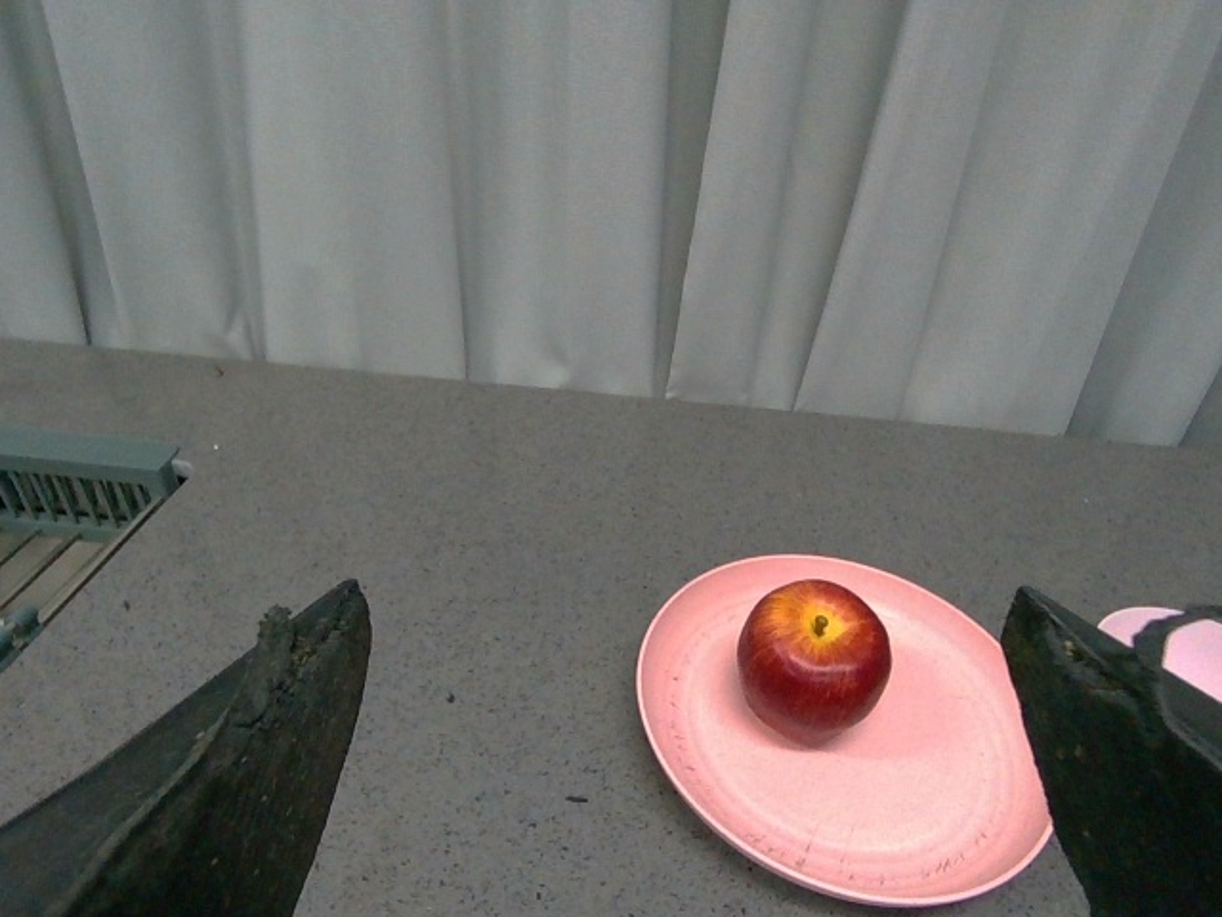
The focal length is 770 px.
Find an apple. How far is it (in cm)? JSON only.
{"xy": [812, 660], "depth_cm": 38.5}
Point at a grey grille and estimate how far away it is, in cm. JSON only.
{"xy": [75, 486], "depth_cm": 63.2}
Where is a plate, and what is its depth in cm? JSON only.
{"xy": [915, 784], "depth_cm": 40.1}
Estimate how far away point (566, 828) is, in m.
0.374
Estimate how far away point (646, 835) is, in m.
0.373
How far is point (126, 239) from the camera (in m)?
0.717
